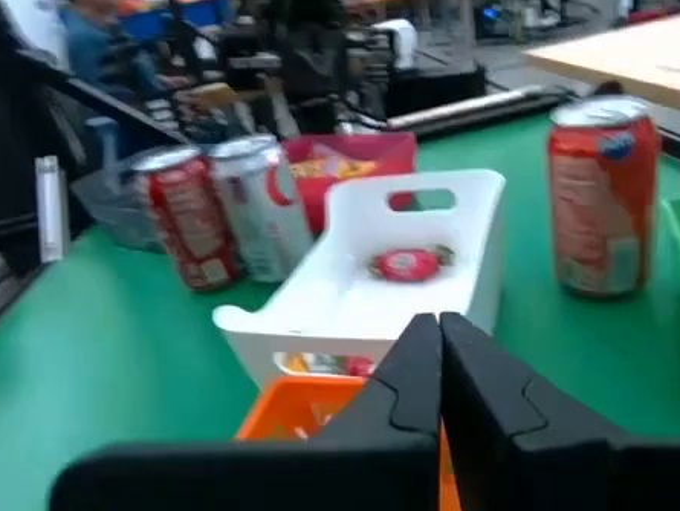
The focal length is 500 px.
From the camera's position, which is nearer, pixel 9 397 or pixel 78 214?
pixel 9 397

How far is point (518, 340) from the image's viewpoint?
313 millimetres

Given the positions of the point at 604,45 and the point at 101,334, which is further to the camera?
the point at 604,45

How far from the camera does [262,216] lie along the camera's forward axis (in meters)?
0.42

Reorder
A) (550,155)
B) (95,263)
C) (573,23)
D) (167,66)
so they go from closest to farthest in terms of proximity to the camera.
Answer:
(550,155) → (95,263) → (167,66) → (573,23)

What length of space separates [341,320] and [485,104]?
0.54 meters

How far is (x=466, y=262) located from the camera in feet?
1.24

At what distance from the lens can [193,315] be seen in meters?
0.45

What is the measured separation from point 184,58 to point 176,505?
231.3 cm

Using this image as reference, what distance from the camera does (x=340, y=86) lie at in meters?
0.52

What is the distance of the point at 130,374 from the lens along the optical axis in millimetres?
392

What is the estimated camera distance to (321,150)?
61.9 cm

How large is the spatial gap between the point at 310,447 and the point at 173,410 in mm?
336

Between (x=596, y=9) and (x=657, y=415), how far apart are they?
18.438 feet

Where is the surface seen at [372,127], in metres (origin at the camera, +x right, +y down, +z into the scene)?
(0.050, -0.191, 0.747)

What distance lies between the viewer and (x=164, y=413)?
34.1 cm

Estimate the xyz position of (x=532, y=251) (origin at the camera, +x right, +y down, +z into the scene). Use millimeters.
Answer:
(160, -3, 400)

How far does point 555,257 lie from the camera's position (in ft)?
1.11

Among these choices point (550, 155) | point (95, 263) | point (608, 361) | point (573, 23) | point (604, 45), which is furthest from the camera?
point (573, 23)

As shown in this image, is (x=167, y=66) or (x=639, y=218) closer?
(x=639, y=218)

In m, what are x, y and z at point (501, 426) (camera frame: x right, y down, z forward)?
(0.020, 0.021, 0.060)

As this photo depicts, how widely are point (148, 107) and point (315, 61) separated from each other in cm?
171.4

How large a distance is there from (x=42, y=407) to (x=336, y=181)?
0.29m
